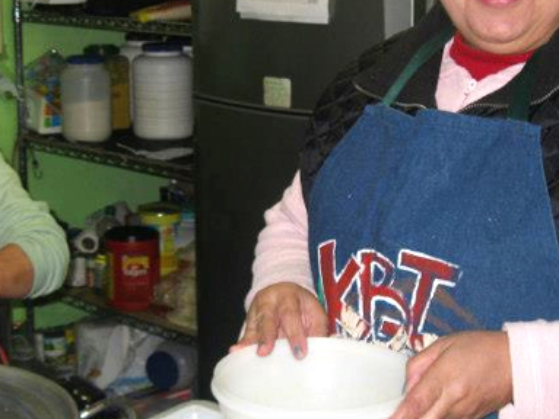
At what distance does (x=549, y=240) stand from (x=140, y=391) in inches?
104

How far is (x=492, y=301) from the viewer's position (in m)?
1.23

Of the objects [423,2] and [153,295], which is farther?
[153,295]

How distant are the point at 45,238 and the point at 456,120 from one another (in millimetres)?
992

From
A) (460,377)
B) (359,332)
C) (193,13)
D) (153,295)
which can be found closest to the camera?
(460,377)

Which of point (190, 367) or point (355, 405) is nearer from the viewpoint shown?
point (355, 405)

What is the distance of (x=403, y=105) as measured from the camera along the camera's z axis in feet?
4.51

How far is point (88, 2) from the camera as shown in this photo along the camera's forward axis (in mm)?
3457

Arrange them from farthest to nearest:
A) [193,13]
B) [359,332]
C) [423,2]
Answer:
[193,13]
[423,2]
[359,332]

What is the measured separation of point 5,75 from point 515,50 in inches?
103

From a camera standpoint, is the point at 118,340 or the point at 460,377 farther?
the point at 118,340

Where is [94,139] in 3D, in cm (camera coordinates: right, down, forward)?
(-60, -23, 354)

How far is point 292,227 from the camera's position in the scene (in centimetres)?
151

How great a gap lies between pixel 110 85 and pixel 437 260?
2492mm

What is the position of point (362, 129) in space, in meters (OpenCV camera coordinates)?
(0.11, -0.10, 1.39)

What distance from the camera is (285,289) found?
53.5 inches

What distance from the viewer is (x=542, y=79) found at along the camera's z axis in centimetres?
124

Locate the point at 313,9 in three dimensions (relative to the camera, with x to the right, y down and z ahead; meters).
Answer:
(0.08, -0.48, 2.64)

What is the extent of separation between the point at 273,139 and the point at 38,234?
0.93 m

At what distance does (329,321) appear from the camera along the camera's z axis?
139cm

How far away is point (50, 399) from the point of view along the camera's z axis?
4.33 ft

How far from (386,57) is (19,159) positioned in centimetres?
250

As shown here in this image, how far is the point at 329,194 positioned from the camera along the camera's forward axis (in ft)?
4.62
